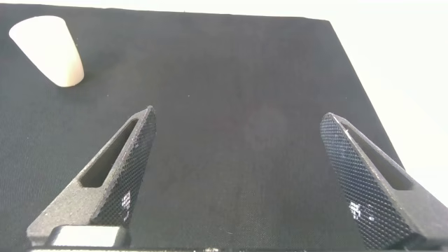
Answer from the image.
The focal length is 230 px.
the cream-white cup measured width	7.7 centimeters
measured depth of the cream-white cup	37.0 centimeters
